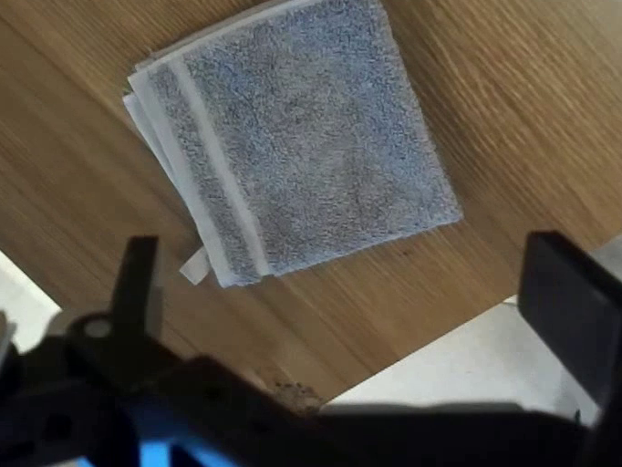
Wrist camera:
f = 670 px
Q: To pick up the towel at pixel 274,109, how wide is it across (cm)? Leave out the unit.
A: 17.5
